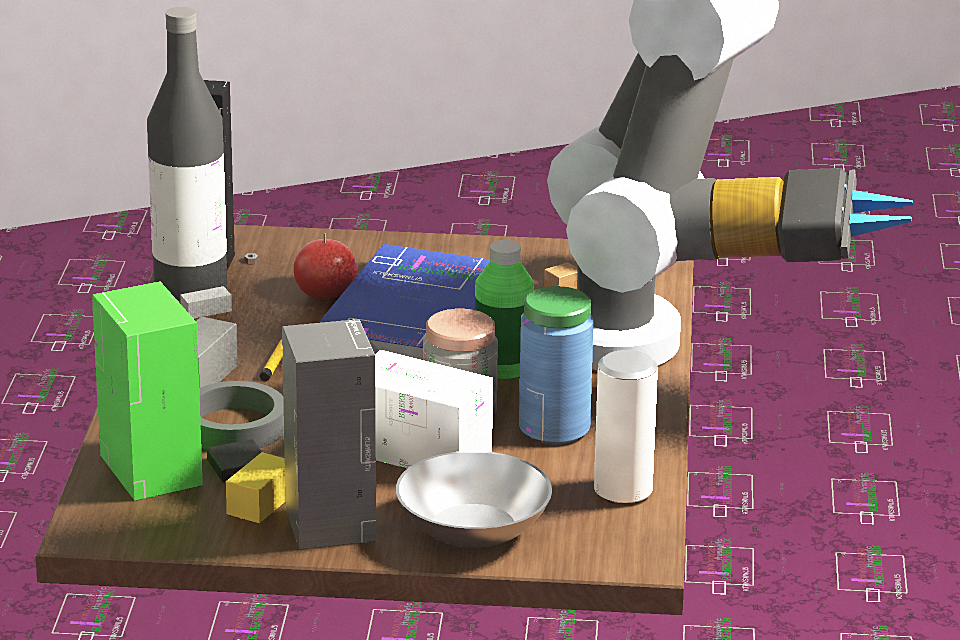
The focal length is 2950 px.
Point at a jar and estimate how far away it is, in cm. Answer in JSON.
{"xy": [556, 365], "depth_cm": 271.2}
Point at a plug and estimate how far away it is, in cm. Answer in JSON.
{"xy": [231, 457], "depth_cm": 269.7}
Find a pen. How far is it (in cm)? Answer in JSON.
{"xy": [272, 363], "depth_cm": 287.5}
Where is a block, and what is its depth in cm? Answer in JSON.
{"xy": [207, 302], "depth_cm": 298.2}
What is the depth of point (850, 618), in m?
4.20
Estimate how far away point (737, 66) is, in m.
5.80
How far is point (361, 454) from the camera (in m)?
2.55
